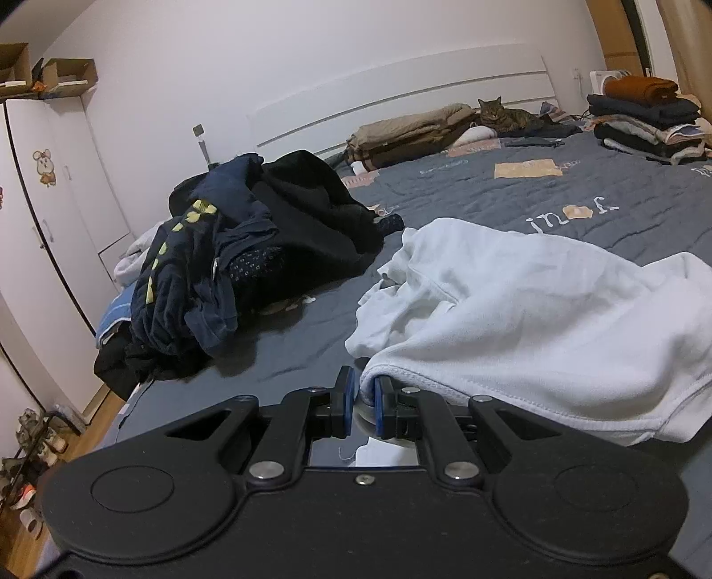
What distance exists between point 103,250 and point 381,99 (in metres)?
1.90

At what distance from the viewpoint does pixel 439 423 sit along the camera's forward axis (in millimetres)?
83

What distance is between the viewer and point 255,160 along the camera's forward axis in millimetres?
574

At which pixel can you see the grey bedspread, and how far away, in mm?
[578, 201], 537 mm

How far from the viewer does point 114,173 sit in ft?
5.55

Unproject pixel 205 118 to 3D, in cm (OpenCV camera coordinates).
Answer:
(-94.9, -104.1, 161.2)

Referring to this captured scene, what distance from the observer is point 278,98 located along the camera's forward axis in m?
1.57

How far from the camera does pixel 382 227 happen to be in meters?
0.66

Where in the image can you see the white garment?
[534, 311]

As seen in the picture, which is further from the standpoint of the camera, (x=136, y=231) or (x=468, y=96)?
(x=136, y=231)

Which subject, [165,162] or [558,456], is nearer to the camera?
[558,456]

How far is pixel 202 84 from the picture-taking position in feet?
4.93

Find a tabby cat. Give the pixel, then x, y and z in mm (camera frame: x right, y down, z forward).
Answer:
(502, 116), at (657, -851, 1340)

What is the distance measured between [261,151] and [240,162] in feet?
4.28

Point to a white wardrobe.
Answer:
(48, 223)

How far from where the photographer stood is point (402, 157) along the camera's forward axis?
136.5 centimetres

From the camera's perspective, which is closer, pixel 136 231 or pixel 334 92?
pixel 334 92

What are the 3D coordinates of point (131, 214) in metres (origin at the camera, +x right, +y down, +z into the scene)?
(-1.614, -0.544, 1.838)

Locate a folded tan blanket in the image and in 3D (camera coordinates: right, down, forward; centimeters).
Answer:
(409,136), at (19.1, -69.5, 134.6)

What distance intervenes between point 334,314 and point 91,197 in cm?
213.6

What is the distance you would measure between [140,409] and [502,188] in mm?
871

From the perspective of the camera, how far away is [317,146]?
165.0 cm

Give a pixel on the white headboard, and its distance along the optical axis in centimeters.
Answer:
[400, 94], 152.6 centimeters
